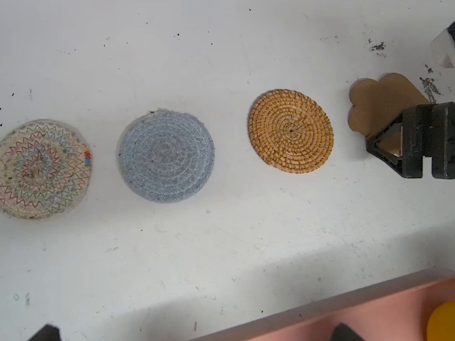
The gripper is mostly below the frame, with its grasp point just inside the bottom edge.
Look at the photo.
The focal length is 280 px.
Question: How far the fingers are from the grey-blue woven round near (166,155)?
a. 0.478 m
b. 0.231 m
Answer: b

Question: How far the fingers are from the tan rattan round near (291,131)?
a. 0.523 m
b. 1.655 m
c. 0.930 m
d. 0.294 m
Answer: d

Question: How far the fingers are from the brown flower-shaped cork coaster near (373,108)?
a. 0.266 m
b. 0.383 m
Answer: b

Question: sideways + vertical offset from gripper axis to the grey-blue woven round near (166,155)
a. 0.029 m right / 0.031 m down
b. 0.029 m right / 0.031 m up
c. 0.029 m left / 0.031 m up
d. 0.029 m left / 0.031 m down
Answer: d

